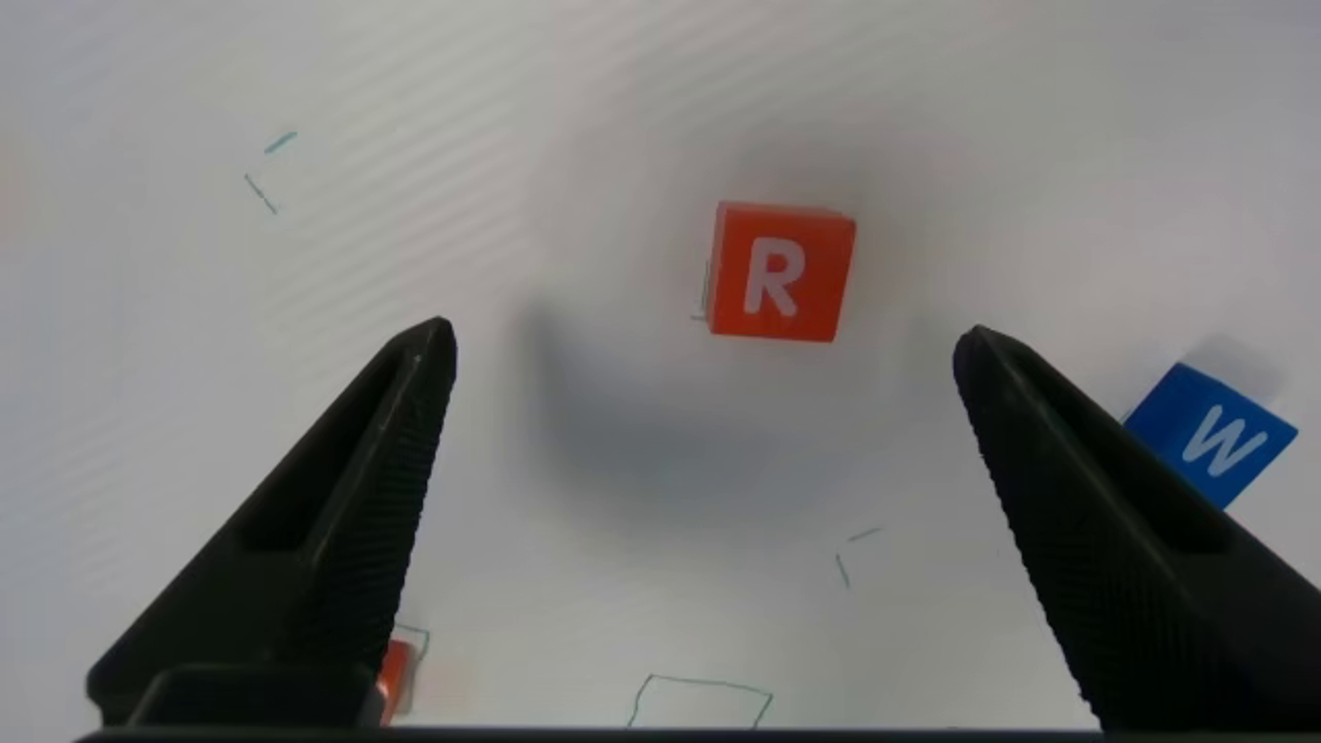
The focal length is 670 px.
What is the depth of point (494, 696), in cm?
21.3
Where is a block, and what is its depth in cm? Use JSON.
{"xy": [781, 250], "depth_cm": 14.8}
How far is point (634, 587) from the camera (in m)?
0.200
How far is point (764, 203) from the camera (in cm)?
15.9
